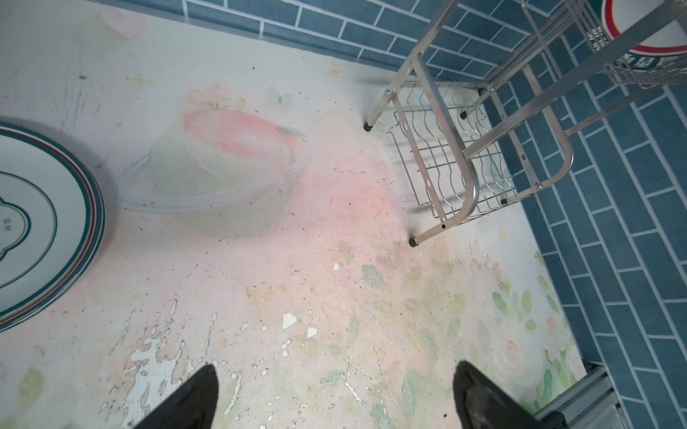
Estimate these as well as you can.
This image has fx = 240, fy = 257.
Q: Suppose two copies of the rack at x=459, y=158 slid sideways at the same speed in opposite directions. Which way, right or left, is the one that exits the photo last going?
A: left
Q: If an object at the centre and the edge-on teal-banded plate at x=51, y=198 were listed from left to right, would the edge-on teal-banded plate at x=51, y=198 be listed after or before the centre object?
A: before
